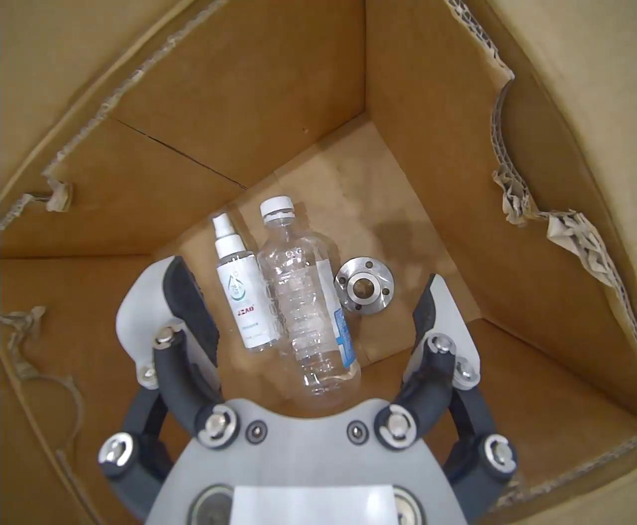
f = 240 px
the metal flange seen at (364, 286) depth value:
23 centimeters
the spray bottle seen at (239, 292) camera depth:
22 centimeters
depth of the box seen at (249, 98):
16 centimeters
